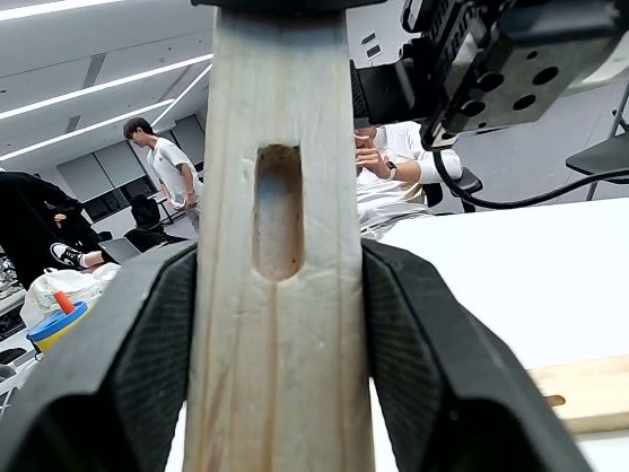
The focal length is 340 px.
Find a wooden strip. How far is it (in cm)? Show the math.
Location: (587, 393)
Endpoints: (578, 362), (589, 432)
Size in the image = √((589 − 578)² + (432 − 362)²) = 71 px
True size ≈ 5.8 cm
Distance from the camera = focal length × true size / size in the image = 340 × 5.8 / 71 = 27.8 cm
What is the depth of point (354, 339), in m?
0.077
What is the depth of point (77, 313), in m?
0.525
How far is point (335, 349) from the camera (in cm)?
7.6
